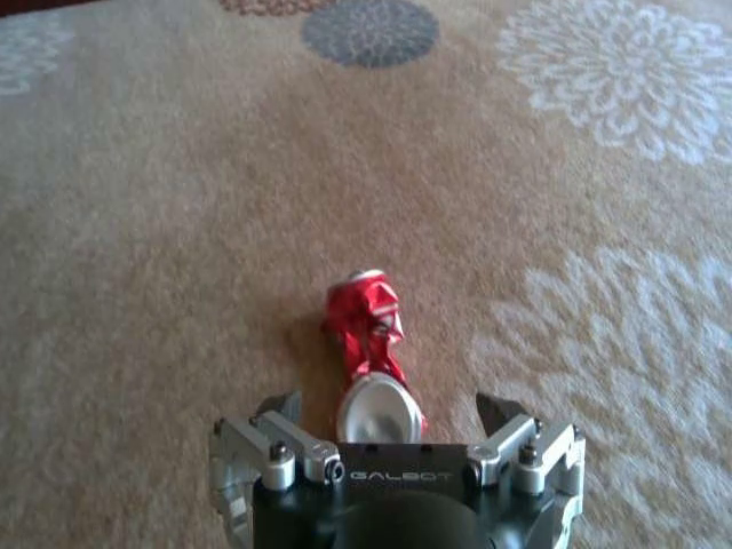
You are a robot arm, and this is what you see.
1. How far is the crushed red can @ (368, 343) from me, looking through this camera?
28.1 centimeters.
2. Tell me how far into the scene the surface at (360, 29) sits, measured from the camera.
65.7 centimeters.
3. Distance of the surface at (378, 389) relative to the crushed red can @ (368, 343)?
4.0 centimeters.
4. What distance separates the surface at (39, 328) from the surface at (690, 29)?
99.6 centimeters.
